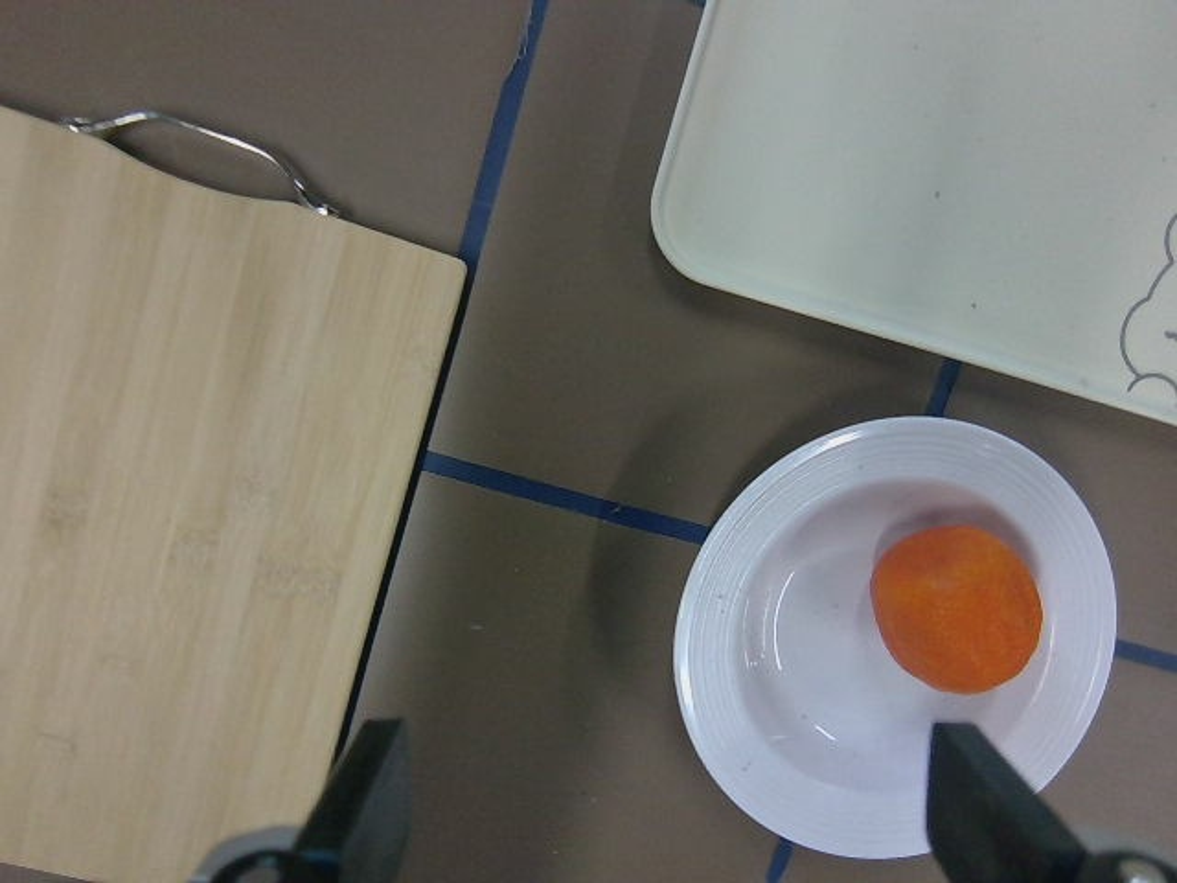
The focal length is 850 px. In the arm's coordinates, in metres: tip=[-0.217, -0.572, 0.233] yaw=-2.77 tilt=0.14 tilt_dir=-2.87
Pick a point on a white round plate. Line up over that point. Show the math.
White round plate: at (806, 722)
Where the gripper would land: (550, 498)
Offset right in the picture ≈ 0.128 m
Offset up in the picture ≈ -0.122 m
Picture right, in the arm's axes = (cos(yaw), sin(yaw)) = (cos(-2.77), sin(-2.77)) = (-0.932, -0.363)
Picture up, in the arm's axes = (-sin(yaw), cos(yaw)) = (0.363, -0.932)
Move = offset right · picture right + offset up · picture up = 0.128 · (-0.932, -0.363) + (-0.122) · (0.363, -0.932) = (-0.164, 0.067) m
Target = tip + move = (-0.217, -0.572) + (-0.164, 0.067) = (-0.381, -0.505) m
Length of the move = √((-0.164)² + 0.067²) = 0.177 m
Lined up before the move (within 0.02 m)? 0.177 ≥ 0.02, so no
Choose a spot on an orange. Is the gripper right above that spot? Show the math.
Orange: at (953, 593)
Where the gripper would land: (550, 498)
Offset right in the picture ≈ 0.176 m
Offset up in the picture ≈ -0.042 m
Picture right, in the arm's axes = (cos(yaw), sin(yaw)) = (cos(-2.77), sin(-2.77)) = (-0.932, -0.363)
Picture up, in the arm's axes = (-sin(yaw), cos(yaw)) = (0.363, -0.932)
Move = offset right · picture right + offset up · picture up = 0.176 · (-0.932, -0.363) + (-0.042) · (0.363, -0.932) = (-0.179, -0.025) m
Target = tip + move = (-0.217, -0.572) + (-0.179, -0.025) = (-0.396, -0.597) m
Length of the move = √((-0.179)² + (-0.025)²) = 0.181 m
Lined up (within 0.02 m)? 0.181 ≥ 0.02, so no
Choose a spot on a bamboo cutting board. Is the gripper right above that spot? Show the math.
Bamboo cutting board: at (223, 359)
Where the gripper would land: (550, 498)
Offset right in the picture ≈ -0.144 m
Offset up in the picture ≈ 0.071 m
Picture right, in the arm's axes = (cos(yaw), sin(yaw)) = (cos(-2.77), sin(-2.77)) = (-0.932, -0.363)
Picture up, in the arm's axes = (-sin(yaw), cos(yaw)) = (0.363, -0.932)
Move = offset right · picture right + offset up · picture up = -0.144 · (-0.932, -0.363) + 0.071 · (0.363, -0.932) = (0.160, -0.014) m
Target = tip + move = (-0.217, -0.572) + (0.160, -0.014) = (-0.057, -0.586) m
Length of the move = √(0.160² + (-0.014)²) = 0.161 m
Lined up (within 0.02 m)? 0.161 ≥ 0.02, so no
